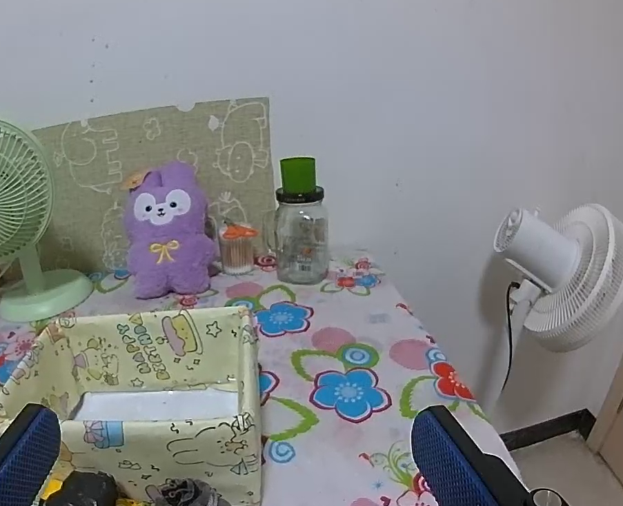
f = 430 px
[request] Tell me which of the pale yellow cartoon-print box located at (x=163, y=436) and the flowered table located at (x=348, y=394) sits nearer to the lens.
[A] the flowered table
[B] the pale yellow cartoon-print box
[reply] B
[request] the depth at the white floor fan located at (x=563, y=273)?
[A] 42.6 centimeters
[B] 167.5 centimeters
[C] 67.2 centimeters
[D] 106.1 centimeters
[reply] C
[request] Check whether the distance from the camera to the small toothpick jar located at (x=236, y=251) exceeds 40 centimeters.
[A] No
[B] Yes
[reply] B
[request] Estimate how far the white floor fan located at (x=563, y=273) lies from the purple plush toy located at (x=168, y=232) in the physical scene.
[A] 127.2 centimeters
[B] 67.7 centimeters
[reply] B
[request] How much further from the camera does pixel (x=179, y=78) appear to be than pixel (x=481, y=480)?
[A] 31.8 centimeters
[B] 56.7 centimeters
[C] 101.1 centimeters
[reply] B
